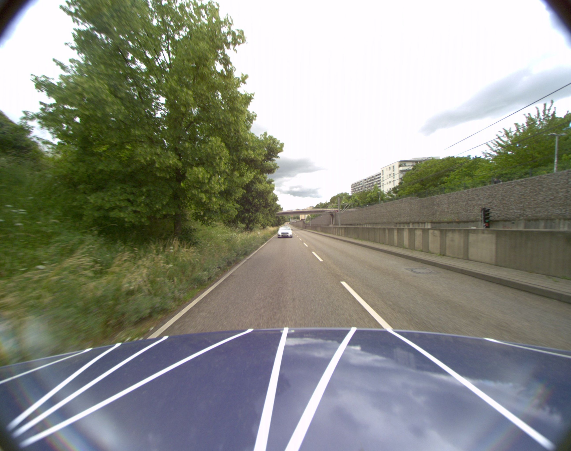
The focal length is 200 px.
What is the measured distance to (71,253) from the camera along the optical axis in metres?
5.09

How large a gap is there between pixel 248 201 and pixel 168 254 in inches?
611

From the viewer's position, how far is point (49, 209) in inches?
253

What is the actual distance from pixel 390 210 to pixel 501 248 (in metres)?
26.7

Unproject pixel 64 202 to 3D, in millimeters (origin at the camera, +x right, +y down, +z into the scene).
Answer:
(-7713, -879, 6970)

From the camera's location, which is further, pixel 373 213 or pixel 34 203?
pixel 373 213

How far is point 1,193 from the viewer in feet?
15.3

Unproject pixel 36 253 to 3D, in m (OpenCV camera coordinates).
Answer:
(-5.53, 0.58, 4.44)

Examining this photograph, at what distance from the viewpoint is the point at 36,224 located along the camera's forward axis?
5627 mm

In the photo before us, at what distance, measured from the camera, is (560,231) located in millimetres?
10816

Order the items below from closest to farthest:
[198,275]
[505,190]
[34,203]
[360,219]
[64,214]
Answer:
[198,275], [34,203], [64,214], [505,190], [360,219]

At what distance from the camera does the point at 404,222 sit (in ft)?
86.2

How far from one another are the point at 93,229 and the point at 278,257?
23.8 feet

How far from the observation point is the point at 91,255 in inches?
208

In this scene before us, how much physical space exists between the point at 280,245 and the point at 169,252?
10779 mm

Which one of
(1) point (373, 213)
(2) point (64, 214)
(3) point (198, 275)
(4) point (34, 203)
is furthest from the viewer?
(1) point (373, 213)

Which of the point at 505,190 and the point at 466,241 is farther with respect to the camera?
the point at 505,190

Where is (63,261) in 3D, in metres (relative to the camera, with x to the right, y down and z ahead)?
(-5.54, 0.83, 5.00)

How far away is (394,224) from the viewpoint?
2767 centimetres

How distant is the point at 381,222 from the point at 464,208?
50.2ft

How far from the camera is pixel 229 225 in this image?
70.4 ft

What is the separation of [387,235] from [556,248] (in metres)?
7.36
